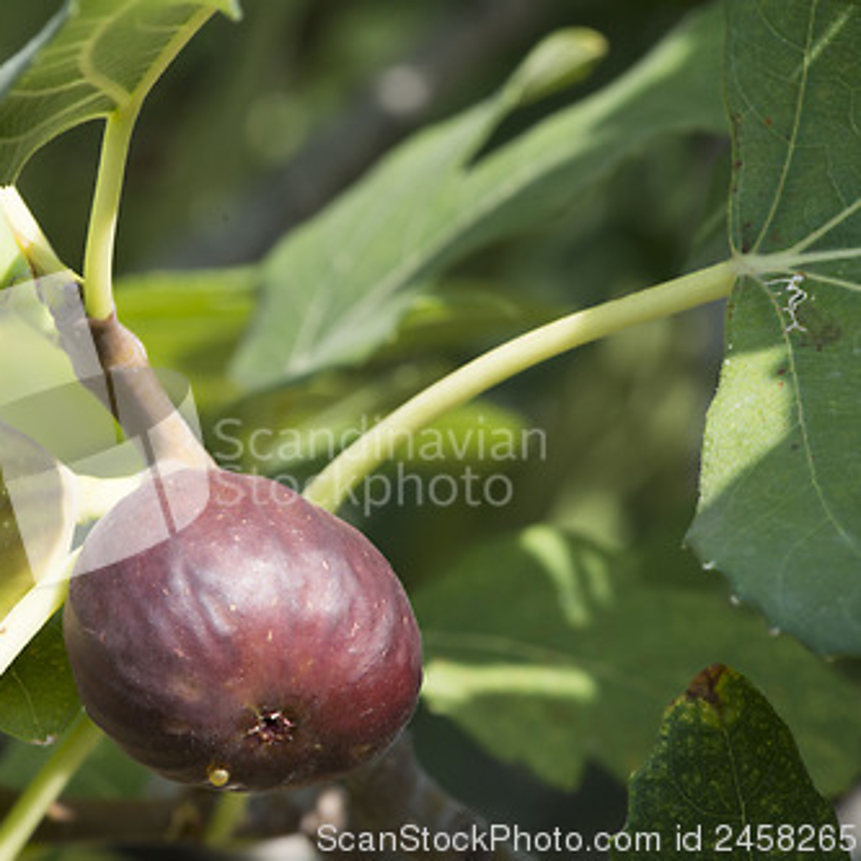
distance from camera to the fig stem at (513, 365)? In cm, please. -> 33cm
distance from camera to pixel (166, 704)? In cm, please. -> 30cm
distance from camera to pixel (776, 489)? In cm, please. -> 32cm
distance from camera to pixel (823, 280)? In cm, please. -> 34cm
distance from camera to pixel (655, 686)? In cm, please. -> 45cm
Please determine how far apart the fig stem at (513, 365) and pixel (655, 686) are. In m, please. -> 0.14m
